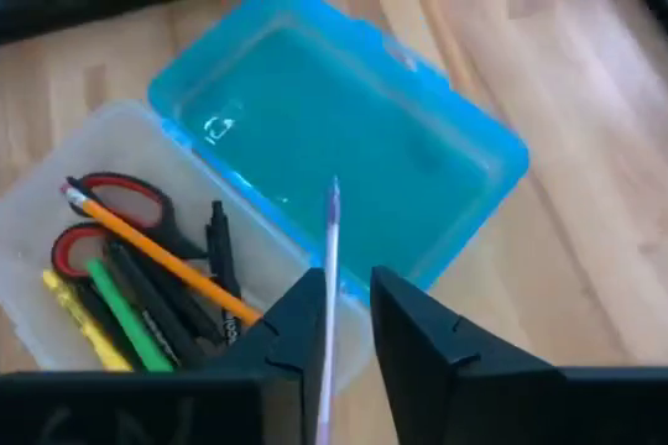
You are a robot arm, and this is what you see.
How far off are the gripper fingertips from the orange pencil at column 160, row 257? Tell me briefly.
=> It measures 162 mm.
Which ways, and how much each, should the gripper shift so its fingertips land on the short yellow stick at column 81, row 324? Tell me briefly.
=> 150 mm left, 83 mm down and 102 mm forward, gripper frame.
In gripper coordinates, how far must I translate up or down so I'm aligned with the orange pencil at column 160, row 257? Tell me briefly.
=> Go 46 mm down.
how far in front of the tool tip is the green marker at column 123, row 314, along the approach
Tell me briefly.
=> 101 mm from the fingertips.
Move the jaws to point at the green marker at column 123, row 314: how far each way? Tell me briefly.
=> Roughly 123 mm left and 75 mm down.
